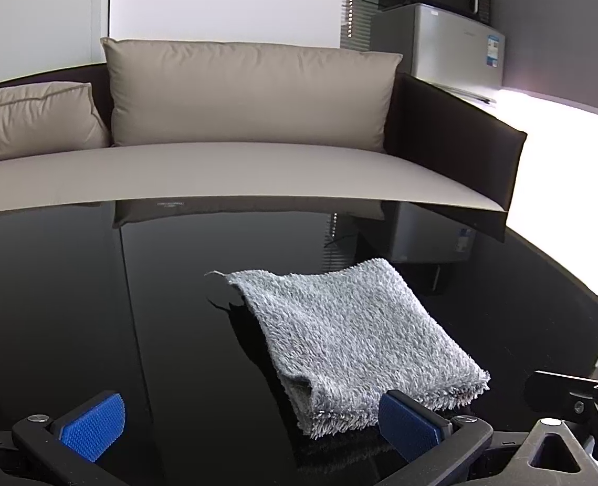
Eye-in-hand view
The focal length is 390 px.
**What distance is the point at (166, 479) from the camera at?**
16.1 cm

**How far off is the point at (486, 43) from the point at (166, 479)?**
186.0 cm

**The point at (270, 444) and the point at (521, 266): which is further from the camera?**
the point at (521, 266)

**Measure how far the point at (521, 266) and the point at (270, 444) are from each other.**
39.9 cm

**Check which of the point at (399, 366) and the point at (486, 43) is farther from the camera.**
the point at (486, 43)

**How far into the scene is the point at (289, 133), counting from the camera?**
124.5 cm

